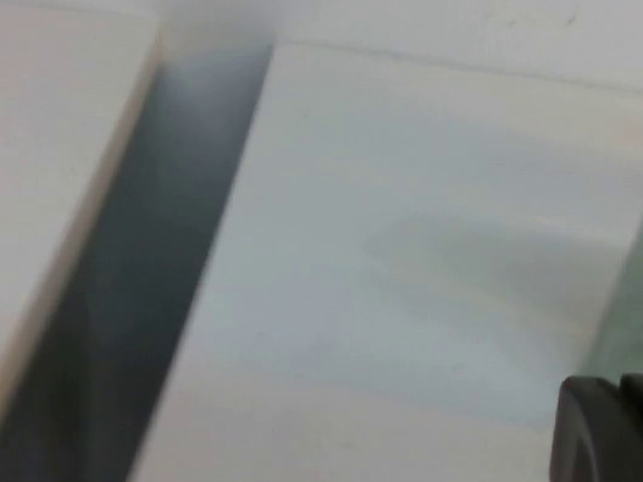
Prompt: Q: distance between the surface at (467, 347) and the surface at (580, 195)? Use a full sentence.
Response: The actual distance between the surface at (467, 347) and the surface at (580, 195) is close to 6.6 inches.

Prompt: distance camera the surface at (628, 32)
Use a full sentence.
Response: The distance from the camera to the surface at (628, 32) is 22.3 inches.

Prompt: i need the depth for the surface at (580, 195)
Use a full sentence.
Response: Looking through the camera, the surface at (580, 195) is about 18.4 inches away.

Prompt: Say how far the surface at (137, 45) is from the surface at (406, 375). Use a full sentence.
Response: The segment joining the surface at (137, 45) and the surface at (406, 375) has a length of 14.0 inches.

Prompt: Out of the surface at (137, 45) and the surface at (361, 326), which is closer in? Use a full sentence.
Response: Between the surface at (137, 45) and the surface at (361, 326), the one that comes first in depth is the surface at (361, 326).

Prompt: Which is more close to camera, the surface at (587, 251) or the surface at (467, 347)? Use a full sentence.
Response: Comparing the surface at (587, 251) and the surface at (467, 347), the smaller distance from the camera belongs to the surface at (467, 347).

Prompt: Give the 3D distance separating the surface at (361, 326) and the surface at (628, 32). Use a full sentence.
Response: From the surface at (361, 326) to the surface at (628, 32) it is 14.3 inches.

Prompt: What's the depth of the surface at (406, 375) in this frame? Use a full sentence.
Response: The surface at (406, 375) lies at roughly 13.2 inches from the camera.

